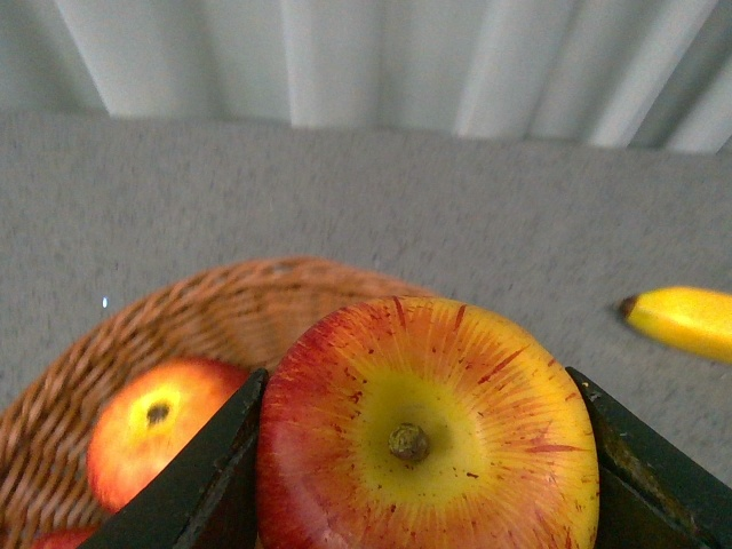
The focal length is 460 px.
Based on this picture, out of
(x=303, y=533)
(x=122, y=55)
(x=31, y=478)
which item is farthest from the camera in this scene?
(x=122, y=55)

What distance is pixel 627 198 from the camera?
14.11 inches

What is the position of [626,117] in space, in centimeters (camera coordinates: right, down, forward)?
(21.5, -13.6, 37.4)

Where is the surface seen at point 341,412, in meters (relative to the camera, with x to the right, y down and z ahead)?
(-0.004, 0.023, 0.079)

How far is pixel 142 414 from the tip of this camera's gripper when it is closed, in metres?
0.11

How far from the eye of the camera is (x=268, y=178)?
1.149ft

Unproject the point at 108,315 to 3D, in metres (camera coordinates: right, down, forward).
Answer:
(-0.157, 0.021, 0.276)

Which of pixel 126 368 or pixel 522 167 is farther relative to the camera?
pixel 522 167

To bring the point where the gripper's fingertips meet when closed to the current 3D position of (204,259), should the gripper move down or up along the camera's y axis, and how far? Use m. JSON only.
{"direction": "up", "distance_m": 0.036}

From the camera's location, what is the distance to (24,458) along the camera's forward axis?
0.18 m

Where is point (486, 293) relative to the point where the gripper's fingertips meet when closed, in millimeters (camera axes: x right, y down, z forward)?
(70, -14, 196)

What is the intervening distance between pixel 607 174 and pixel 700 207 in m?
0.07

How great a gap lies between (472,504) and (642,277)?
300 mm

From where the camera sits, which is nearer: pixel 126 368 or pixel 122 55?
pixel 126 368

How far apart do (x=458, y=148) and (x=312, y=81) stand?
5.14 inches

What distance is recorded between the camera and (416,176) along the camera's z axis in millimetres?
360

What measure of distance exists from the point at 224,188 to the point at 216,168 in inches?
0.94

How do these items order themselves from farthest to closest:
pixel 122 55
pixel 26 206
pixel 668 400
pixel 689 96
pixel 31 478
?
pixel 689 96 > pixel 122 55 > pixel 26 206 > pixel 668 400 > pixel 31 478

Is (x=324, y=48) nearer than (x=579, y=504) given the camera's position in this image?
No

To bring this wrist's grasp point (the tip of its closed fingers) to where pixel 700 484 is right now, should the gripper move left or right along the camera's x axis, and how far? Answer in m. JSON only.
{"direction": "right", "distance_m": 0.040}

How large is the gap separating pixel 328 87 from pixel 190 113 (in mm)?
132

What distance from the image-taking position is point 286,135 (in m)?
0.38

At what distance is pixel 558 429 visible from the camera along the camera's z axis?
0.247ft

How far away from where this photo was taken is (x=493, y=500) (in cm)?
7.1

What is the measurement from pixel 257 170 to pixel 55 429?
22.8 centimetres

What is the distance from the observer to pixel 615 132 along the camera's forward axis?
0.39 metres

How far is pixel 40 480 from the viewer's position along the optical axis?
17.9 cm
